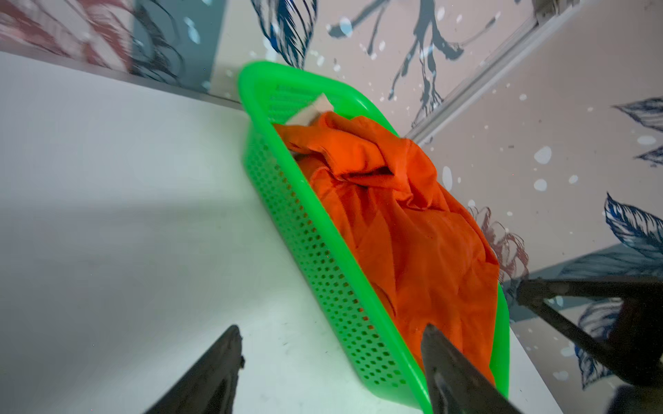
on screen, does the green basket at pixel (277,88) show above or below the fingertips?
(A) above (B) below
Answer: A
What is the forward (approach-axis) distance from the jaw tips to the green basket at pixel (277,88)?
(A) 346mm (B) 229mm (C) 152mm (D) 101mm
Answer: B
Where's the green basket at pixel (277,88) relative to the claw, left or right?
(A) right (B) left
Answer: B
